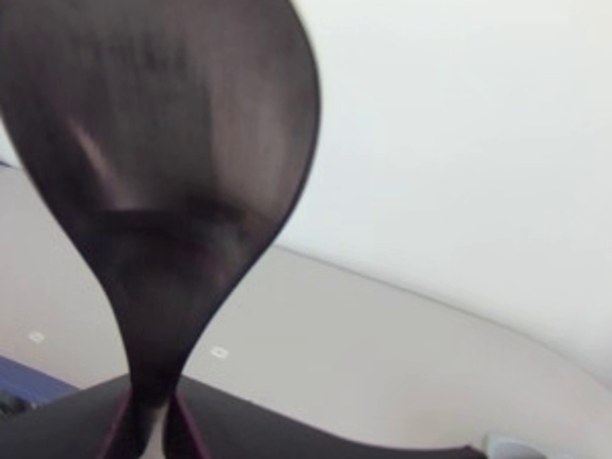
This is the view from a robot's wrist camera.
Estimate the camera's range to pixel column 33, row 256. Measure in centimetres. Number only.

65.1

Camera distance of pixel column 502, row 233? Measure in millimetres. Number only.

654

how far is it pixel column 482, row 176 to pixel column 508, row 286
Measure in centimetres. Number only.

17.7

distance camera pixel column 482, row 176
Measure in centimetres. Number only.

63.3

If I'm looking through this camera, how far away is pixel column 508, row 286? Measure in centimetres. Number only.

68.0

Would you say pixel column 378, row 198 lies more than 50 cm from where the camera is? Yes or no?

Yes.

